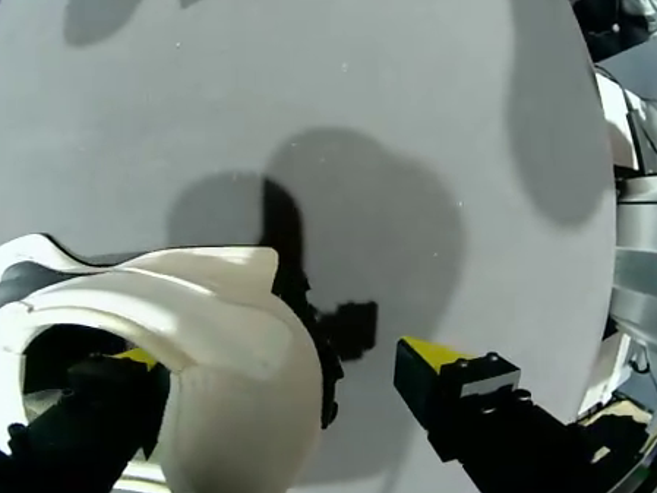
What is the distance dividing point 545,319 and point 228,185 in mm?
233

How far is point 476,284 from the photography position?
6.84 inches

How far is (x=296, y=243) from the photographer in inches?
6.23

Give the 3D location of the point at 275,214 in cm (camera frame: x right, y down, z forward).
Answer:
(-2.7, -1.6, 15.5)

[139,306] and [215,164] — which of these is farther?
[215,164]

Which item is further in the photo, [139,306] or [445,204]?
[445,204]

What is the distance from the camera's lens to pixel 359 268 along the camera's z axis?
0.537 ft

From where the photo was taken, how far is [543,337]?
7.38 inches

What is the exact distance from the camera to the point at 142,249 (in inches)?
5.84

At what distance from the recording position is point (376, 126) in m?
0.157

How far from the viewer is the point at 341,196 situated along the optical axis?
15.8 centimetres

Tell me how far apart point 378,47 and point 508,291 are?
6.76 inches

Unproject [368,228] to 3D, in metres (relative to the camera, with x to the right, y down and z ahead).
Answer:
(0.021, -0.009, 0.162)

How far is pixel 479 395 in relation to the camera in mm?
69

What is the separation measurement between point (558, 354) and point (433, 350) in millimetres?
193

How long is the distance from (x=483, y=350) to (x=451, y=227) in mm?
88

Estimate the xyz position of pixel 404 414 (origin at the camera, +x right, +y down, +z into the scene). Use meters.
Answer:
(0.051, 0.111, 0.178)

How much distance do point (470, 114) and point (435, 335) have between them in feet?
0.442

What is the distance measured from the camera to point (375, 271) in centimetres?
16.5

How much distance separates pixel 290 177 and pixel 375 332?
96 millimetres
